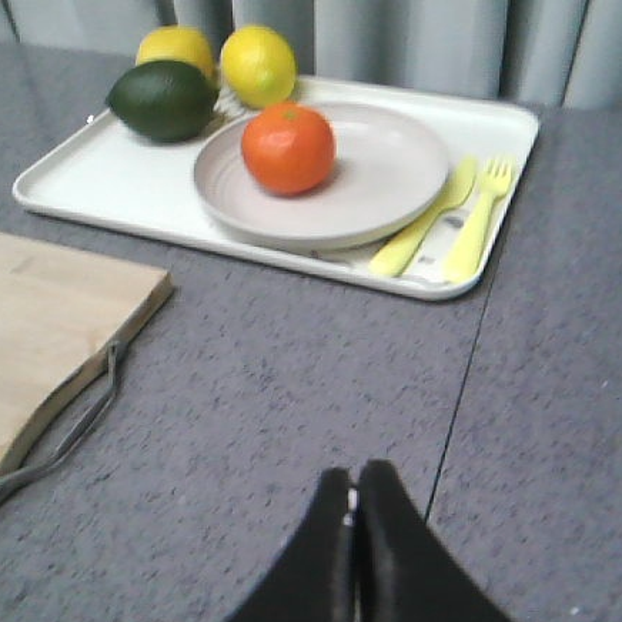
To reach the tray near <107, 179>, does the orange near <288, 141> need to go left or right, judging by the image?

Left.

Direction check: does moving the plate near <390, 171> to the orange near <288, 141> mean going left or right in the image?

Left.

Would a 0.044 m gap between the fingers be too small for the orange near <288, 141>? Answer yes or no.

Yes.

